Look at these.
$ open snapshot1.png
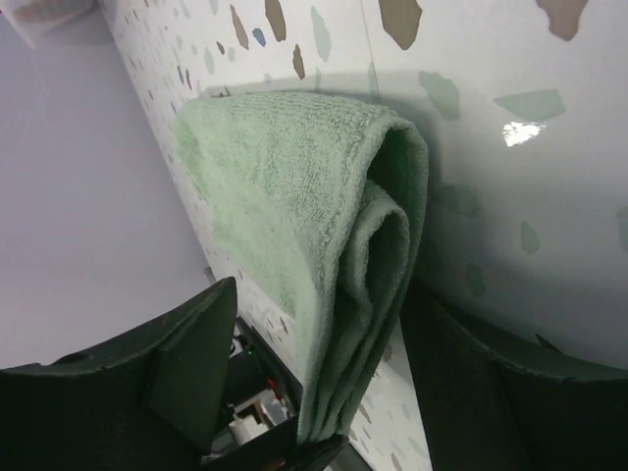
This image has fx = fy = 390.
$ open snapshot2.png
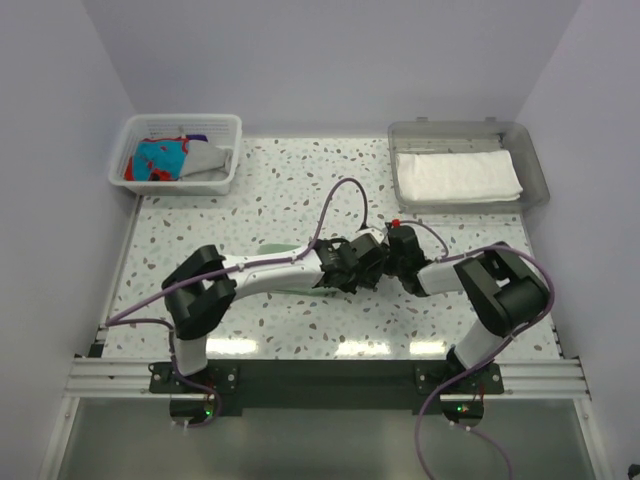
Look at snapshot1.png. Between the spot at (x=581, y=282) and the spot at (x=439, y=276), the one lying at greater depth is the spot at (x=439, y=276).
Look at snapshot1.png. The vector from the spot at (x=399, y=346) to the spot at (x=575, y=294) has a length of 98 millimeters.
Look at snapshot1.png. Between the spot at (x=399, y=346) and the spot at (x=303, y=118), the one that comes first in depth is the spot at (x=303, y=118).
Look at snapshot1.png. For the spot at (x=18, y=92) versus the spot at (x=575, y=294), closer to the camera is the spot at (x=575, y=294).
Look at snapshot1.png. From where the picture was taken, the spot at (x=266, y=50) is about 167 millimeters away.
